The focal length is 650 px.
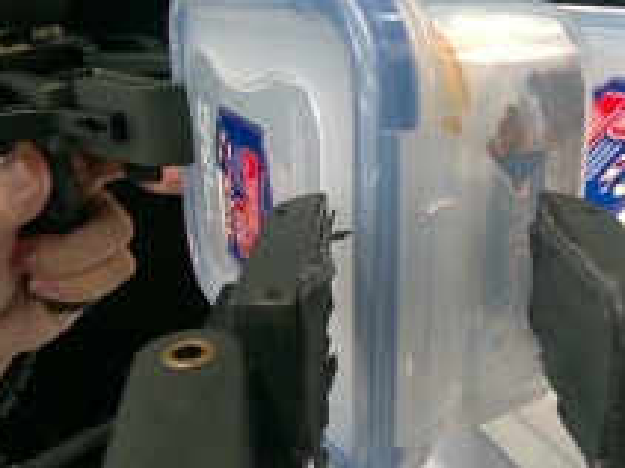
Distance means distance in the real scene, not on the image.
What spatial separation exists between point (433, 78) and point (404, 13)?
1.1 cm

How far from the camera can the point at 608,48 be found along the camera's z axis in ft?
0.703

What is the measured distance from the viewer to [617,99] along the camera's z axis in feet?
0.638

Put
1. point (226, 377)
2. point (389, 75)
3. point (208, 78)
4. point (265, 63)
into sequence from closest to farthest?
1. point (226, 377)
2. point (389, 75)
3. point (265, 63)
4. point (208, 78)

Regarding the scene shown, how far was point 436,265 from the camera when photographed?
0.345 ft

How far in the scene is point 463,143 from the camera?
0.323 ft

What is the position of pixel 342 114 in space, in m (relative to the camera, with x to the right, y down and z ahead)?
(0.005, -0.019, 0.104)

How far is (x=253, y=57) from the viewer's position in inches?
6.05

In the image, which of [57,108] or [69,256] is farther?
[69,256]

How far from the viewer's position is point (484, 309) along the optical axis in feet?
0.388

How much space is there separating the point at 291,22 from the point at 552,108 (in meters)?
0.052

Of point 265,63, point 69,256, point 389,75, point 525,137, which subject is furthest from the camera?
point 69,256

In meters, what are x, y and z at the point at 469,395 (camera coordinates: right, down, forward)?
(0.030, 0.031, 0.123)

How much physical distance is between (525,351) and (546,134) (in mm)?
43

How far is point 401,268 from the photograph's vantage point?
100 mm

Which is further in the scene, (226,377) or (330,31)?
(330,31)

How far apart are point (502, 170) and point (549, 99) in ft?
0.063

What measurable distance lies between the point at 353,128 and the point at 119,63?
0.172 metres

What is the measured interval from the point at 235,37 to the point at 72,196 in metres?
0.120

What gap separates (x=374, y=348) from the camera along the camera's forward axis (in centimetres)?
11.1

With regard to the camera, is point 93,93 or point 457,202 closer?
point 457,202

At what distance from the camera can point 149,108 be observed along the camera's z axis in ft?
0.590

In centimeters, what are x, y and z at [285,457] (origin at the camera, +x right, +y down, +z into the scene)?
(-0.3, 2.7, 8.0)
